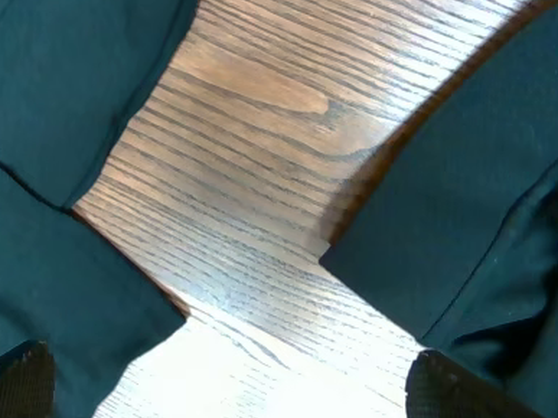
Tell me: the surface at x=49, y=385 or the surface at x=488, y=72, which is nearer the camera? I'd say the surface at x=49, y=385.
Say which is nearer to the lens: the surface at x=336, y=394 or the surface at x=332, y=9. The surface at x=332, y=9, it seems.
Calculate the distance from the surface at x=286, y=309 to the surface at x=338, y=402. Roughly is fine. The distance is about 6 cm.
What's the camera depth reading for the surface at x=286, y=309? Roughly is fine. The depth is 24 cm.
